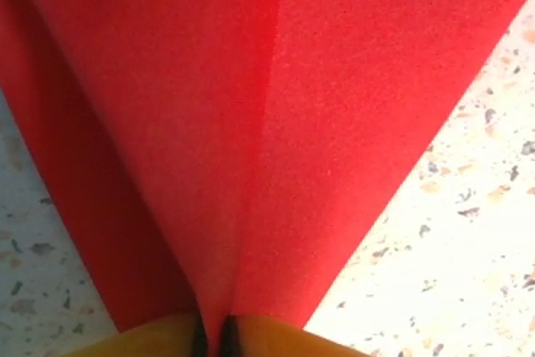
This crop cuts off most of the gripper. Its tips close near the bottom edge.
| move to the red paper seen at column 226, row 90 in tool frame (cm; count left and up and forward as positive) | (-0.1, 4.3, 0.3) |
